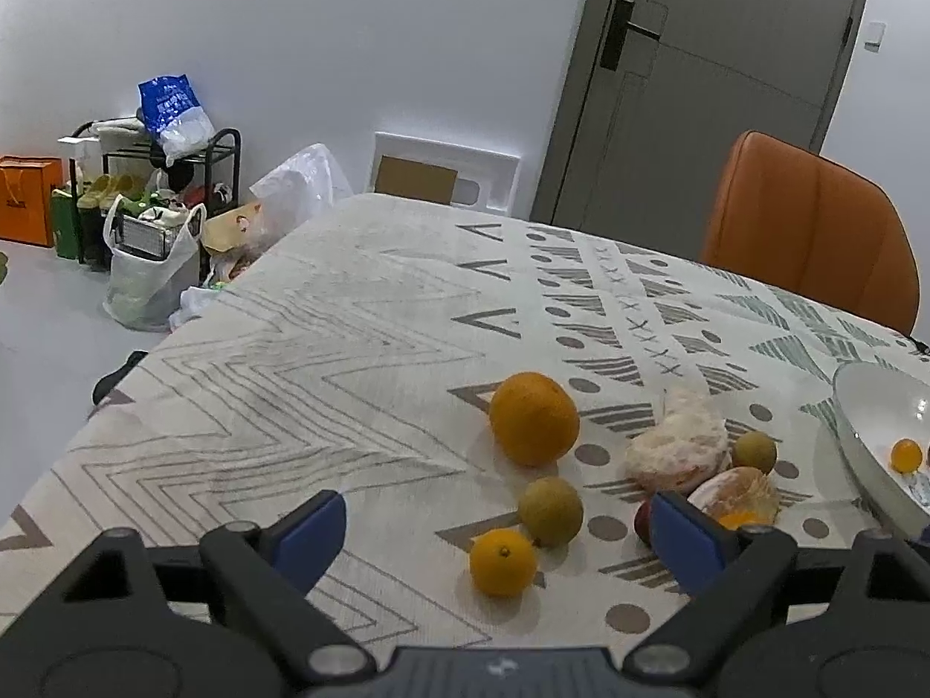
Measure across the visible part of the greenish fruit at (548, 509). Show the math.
True size ~ 2.9 cm
Endpoints: (525, 487), (575, 536)
Apparent size = sqrt((575 - 525)**2 + (536 - 487)**2) = 70 px
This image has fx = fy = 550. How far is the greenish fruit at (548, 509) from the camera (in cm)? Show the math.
Depth = focal length * true size / apparent size = 550 * 2.9 / 70 = 22.8 cm
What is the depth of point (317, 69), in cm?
148.2
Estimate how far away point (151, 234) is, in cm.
131.7
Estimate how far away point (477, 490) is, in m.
0.23
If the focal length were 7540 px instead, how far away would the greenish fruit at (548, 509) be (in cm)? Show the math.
Depth = focal length * true size / apparent size = 7540 * 2.9 / 70 = 312.4 cm
